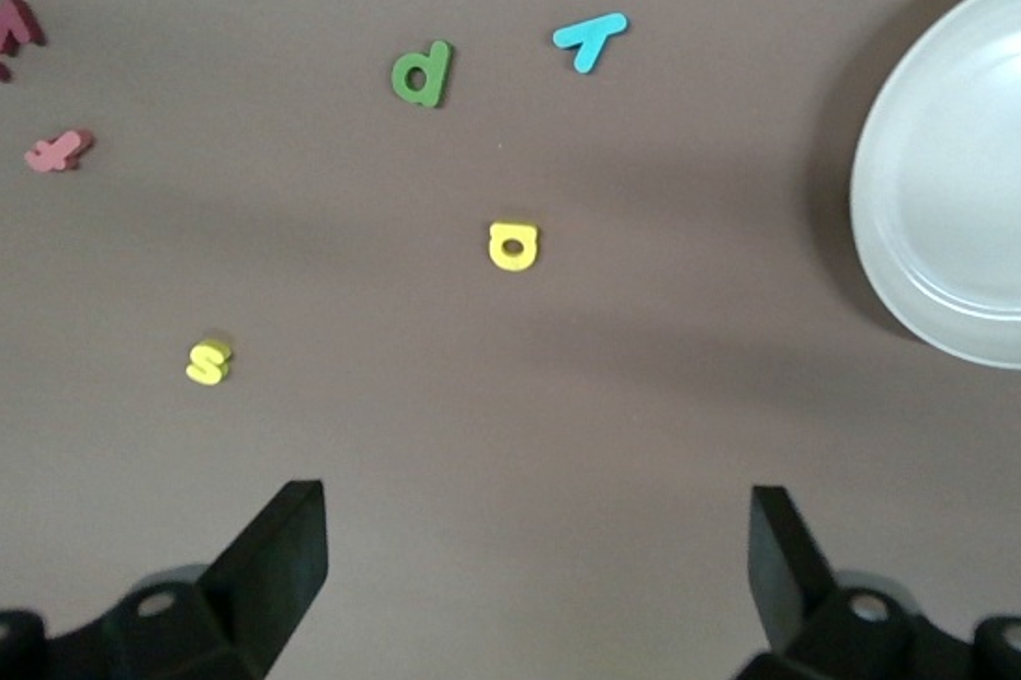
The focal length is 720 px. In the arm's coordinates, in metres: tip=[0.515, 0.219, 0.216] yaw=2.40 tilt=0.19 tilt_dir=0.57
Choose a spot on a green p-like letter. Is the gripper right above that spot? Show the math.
Green p-like letter: pixel (431, 64)
Where the gripper would land: (587, 226)
Gap right in the picture ≈ -0.074 m
Gap up in the picture ≈ 0.084 m
Picture right, in the arm's axes = (cos(yaw), sin(yaw)) = (cos(2.40), sin(2.40)) = (-0.737, 0.675)
Picture up, in the arm's axes = (-sin(yaw), cos(yaw)) = (-0.675, -0.737)
Move = gap right · picture right + gap up · picture up = -0.074 · (-0.737, 0.675) + 0.084 · (-0.675, -0.737) = (-0.002, -0.112) m
New position = tip + move = (0.515, 0.219) + (-0.002, -0.112) = (0.513, 0.107) m
Distance to move = √((-0.002)² + (-0.112)²) = 0.112 m
Lined up (within 0.02 m)? 0.112 ≥ 0.02, so no
